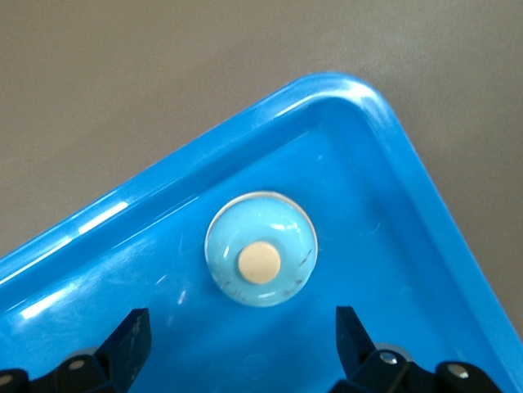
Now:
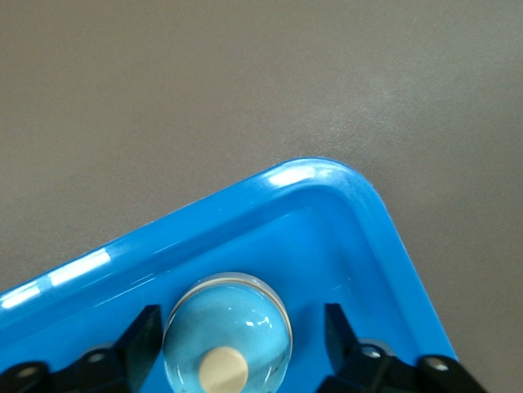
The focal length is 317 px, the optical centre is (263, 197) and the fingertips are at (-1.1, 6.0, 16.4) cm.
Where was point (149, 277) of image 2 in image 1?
[187, 200]
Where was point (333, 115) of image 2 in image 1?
[340, 36]
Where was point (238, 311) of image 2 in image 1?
[268, 216]
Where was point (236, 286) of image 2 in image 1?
[264, 198]
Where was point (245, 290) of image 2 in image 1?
[272, 200]
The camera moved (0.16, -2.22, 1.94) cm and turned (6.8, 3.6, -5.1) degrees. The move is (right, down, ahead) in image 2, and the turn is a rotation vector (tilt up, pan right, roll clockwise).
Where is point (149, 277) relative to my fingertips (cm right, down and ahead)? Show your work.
Match in image 1: (187, 200)
Lens distortion: small
With the camera's turn undone = (187, 200) rotated by (-6.8, -3.6, 5.1) degrees = (163, 230)
Parallax in y = 230 - 277 = -47 px
Pixels from centre = 230 - 197 = 33 px
Depth = (focal length * move down - pixels from centre * move ahead) / parallax = (317 * (-2.22) - 33 * 1.94) / (-47) = (-703.74 - 64.02) / (-47) = -767.76 / (-47) = 16.3 cm
Right of the camera = (x - centre x) * depth / focal length = (149 - 263) * 16.3 / 317 = -5.9 cm
Down from the camera = (y - centre y) * depth / focal length = (277 - 197) * 16.3 / 317 = 4.1 cm
Offset = (right, down, depth) - fingertips = (-5.9, 4.1, 16.3) - (-1.1, 6.0, 16.4) = (-4.8, -1.9, -0.1) cm
Is that point where the fingertips would close? no
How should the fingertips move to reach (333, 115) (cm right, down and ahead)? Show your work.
Match in image 1: (340, 36)
Lens distortion: small
With the camera's turn undone = (340, 36) rotated by (-6.8, -3.6, 5.1) degrees = (327, 89)
Parallax in y = 89 - 115 = -26 px
Pixels from centre = 89 - 197 = -108 px
Depth = (focal length * move down - pixels from centre * move ahead) / parallax = (317 * (-2.22) - (-108) * 1.94) / (-26) = (-703.74 - (-209.52)) / (-26) = -494.22 / (-26) = 19.0 cm
Right of the camera = (x - centre x) * depth / focal length = (333 - 263) * 19.0 / 317 = 4.2 cm
Down from the camera = (y - centre y) * depth / focal length = (115 - 197) * 19.0 / 317 = -4.9 cm
Offset = (right, down, depth) - fingertips = (4.2, -4.9, 19.0) - (-1.1, 6.0, 16.4) = (5.3, -10.9, 2.6) cm
Is that point where the fingertips would close? no
